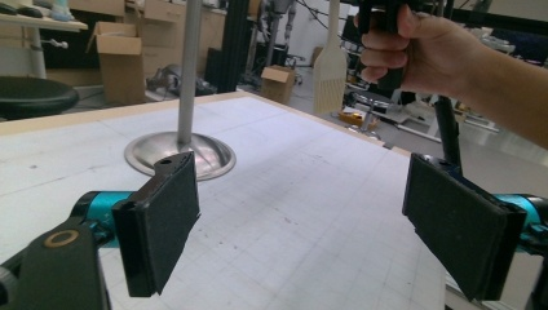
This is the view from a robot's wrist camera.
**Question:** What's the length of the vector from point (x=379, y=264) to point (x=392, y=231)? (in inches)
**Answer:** Approx. 2.7 in

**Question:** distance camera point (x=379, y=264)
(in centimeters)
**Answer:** Approx. 27.5 cm

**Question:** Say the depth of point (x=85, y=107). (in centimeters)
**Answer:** Approx. 191.0 cm

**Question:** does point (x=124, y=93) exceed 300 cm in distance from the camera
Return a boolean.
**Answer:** False

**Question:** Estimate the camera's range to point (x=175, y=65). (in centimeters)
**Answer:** Approx. 248.2 cm

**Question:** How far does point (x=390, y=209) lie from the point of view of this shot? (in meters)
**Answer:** Approx. 0.374 m

